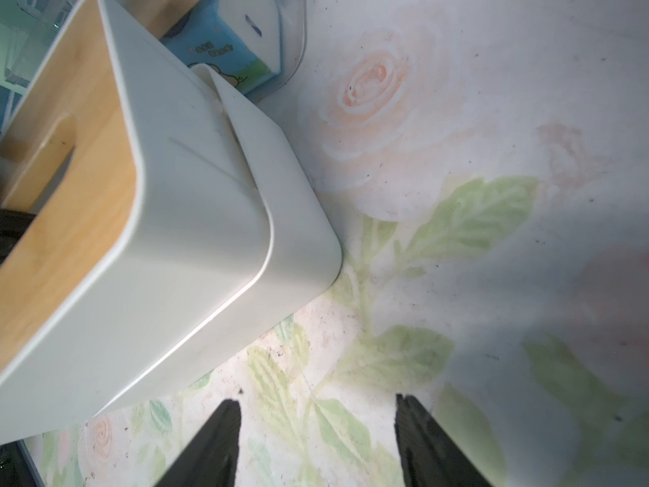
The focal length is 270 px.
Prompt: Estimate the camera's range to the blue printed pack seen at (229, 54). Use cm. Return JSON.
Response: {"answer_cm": 17.2}

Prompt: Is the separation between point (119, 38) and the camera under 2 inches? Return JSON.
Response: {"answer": false}

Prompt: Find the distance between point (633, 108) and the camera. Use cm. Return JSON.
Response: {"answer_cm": 10.7}

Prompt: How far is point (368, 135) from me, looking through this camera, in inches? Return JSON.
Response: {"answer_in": 6.3}

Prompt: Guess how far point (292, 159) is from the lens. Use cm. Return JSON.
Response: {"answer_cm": 17.3}

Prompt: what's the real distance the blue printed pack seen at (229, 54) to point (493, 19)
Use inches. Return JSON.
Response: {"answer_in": 5.7}

